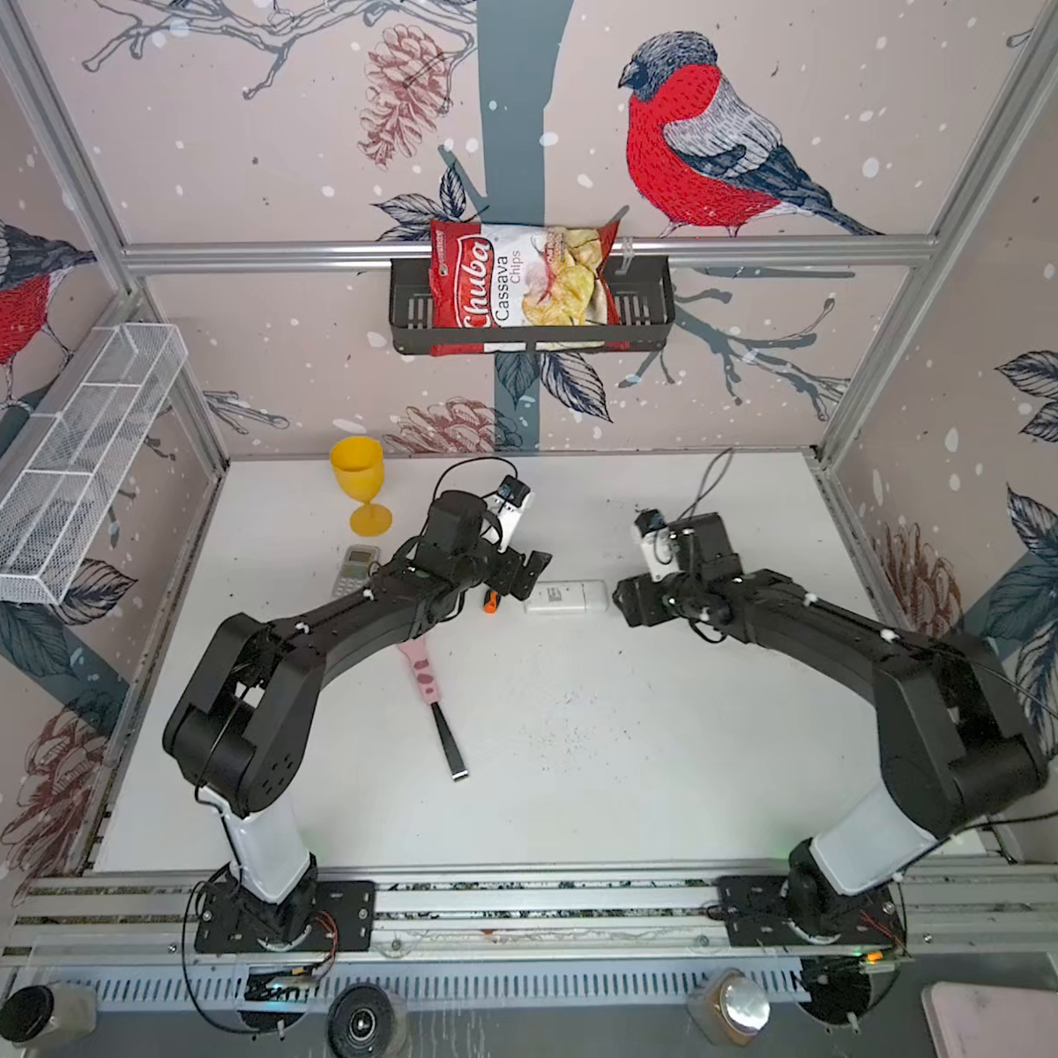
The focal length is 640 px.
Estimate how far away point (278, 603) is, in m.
1.026
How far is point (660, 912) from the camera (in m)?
0.761
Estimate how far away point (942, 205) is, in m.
0.914
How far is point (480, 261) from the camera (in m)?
0.878
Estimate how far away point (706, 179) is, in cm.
90.1
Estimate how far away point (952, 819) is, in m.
0.454
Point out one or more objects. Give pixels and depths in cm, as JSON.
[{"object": "black round speaker", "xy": [362, 1020], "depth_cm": 59.0}, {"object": "grey cylinder can", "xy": [48, 1012], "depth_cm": 61.4}, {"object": "silver topped jar", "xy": [730, 1008], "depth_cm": 60.1}, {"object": "pink board corner", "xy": [968, 1020], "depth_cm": 66.2}, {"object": "red cassava chips bag", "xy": [483, 271], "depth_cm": 88.4}]
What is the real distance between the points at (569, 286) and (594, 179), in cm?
16.8
